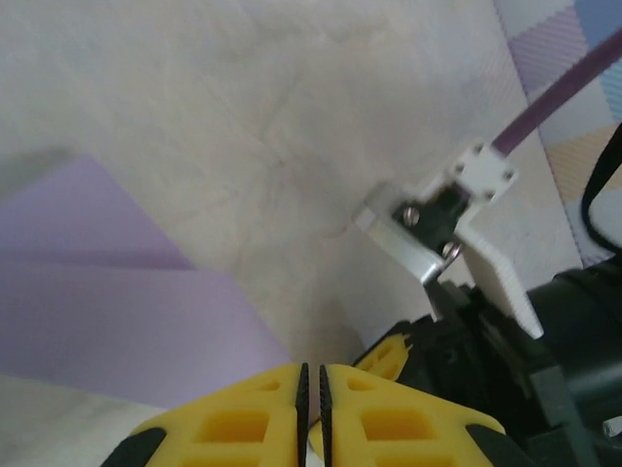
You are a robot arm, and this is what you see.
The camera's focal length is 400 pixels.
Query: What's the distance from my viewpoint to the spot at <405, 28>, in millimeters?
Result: Around 357 mm
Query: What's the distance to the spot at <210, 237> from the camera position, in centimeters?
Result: Around 17.8 cm
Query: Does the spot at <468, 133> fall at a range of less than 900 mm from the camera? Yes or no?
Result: Yes
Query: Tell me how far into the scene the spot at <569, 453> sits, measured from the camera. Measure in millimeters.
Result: Around 125 mm
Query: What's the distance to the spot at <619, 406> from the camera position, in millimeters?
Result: Around 146 mm
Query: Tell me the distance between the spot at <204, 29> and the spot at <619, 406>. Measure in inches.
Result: Around 9.6 in
